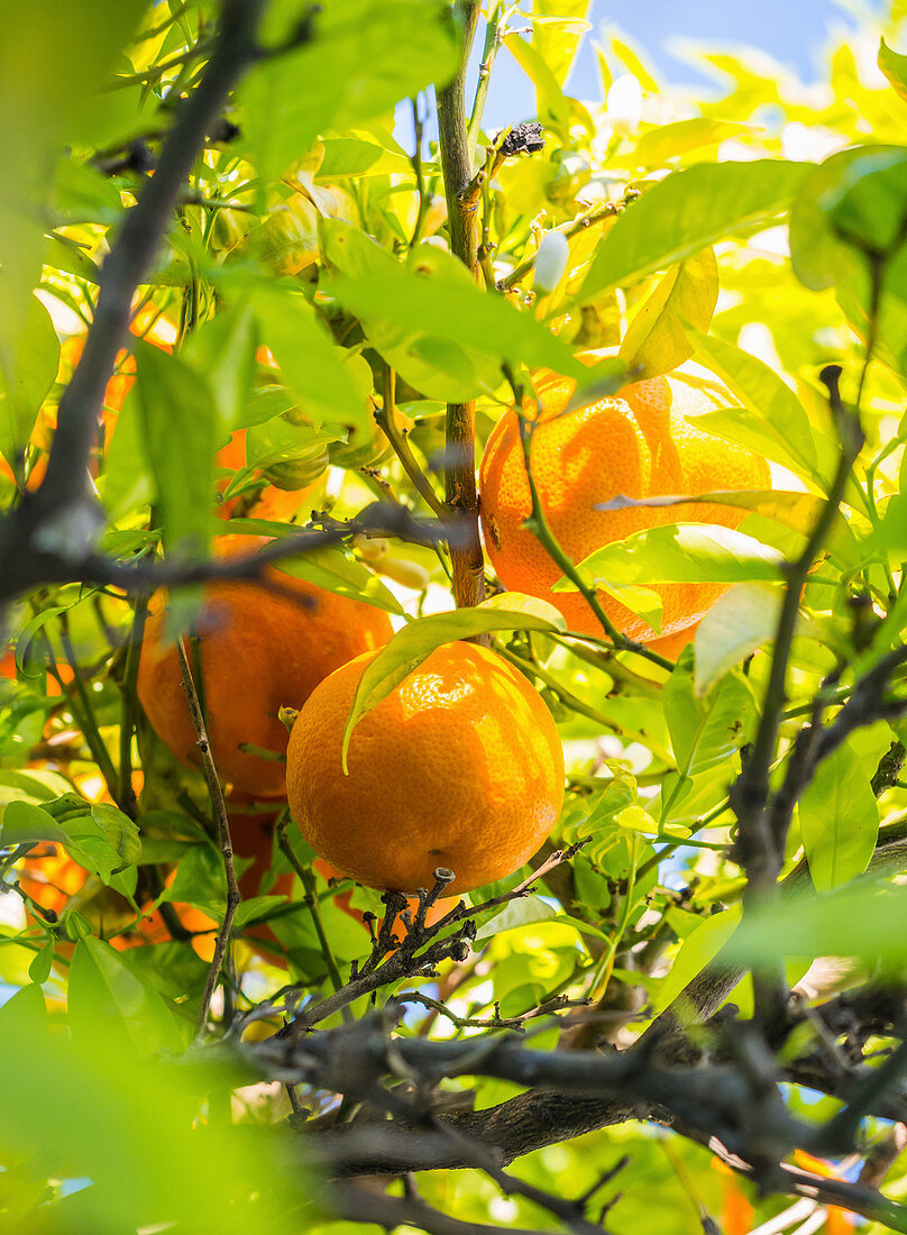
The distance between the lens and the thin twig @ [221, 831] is 43.5 centimetres.
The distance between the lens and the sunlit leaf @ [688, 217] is 34.0 centimetres.
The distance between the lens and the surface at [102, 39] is 22.2 centimetres.
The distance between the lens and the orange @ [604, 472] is 42.7 centimetres.
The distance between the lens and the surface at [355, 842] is 40.9 centimetres.
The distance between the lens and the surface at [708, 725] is 39.6 centimetres.
